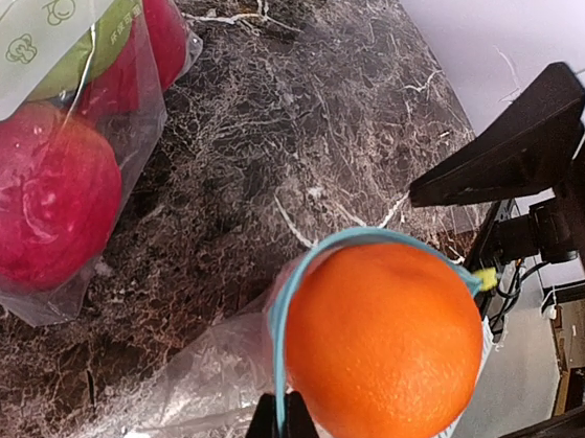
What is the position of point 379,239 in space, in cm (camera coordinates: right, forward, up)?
(3.1, 12.4, -0.7)

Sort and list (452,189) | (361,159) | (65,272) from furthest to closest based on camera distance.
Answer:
(361,159) > (452,189) > (65,272)

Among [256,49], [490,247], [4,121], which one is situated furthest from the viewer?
[490,247]

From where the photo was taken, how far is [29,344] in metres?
0.128

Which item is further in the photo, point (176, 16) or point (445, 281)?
point (176, 16)

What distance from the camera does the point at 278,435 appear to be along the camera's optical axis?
0.243ft

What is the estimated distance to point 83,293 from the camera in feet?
0.492

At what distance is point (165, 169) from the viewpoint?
0.648 ft

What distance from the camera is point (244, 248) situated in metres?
0.218

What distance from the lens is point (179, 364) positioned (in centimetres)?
17.3

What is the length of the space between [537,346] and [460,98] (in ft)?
1.659

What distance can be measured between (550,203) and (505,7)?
1.228 feet

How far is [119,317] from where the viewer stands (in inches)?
6.31

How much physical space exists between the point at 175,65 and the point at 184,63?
0.012 metres

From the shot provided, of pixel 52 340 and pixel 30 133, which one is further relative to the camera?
pixel 52 340

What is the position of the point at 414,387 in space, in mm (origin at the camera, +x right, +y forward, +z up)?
(35, 89, -47)

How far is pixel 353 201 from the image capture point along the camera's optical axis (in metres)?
0.295

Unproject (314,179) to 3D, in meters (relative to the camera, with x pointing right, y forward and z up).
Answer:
(0.017, 0.272, 0.030)

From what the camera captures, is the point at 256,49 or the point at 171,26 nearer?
the point at 171,26

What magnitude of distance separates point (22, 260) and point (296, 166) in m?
0.203

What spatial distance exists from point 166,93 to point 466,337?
210 millimetres

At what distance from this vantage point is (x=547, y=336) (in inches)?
24.58

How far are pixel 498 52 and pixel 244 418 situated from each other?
2.257 feet
